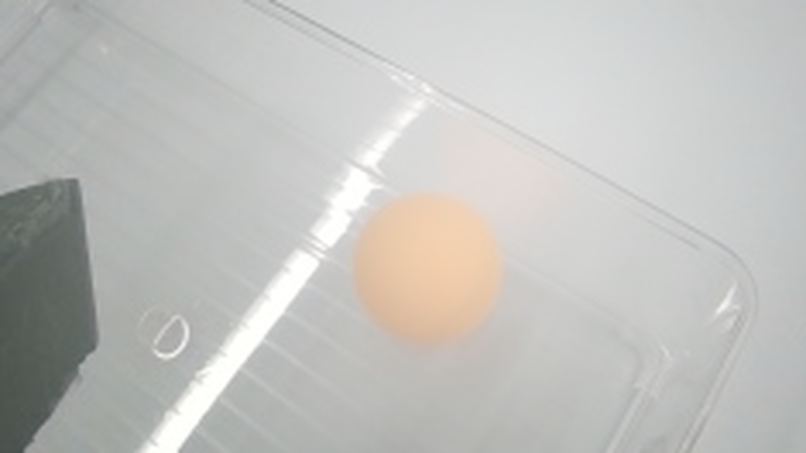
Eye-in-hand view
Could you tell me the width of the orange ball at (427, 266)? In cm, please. 3.9 cm
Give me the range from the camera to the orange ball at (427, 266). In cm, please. 19.0 cm
